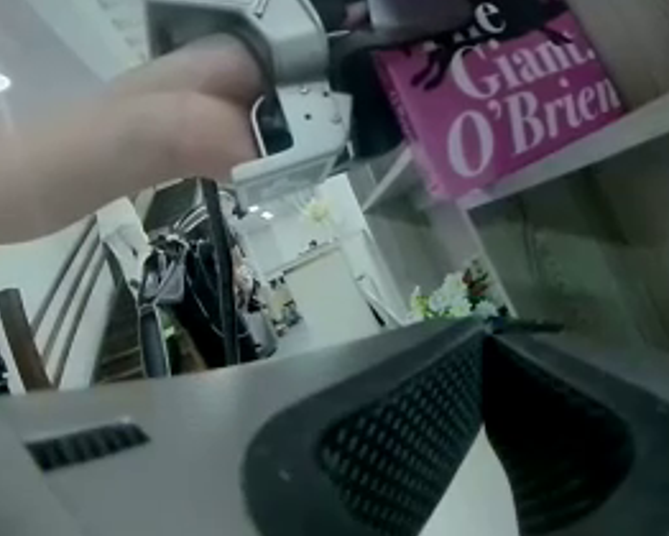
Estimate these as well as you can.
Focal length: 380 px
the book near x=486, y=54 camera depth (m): 0.213
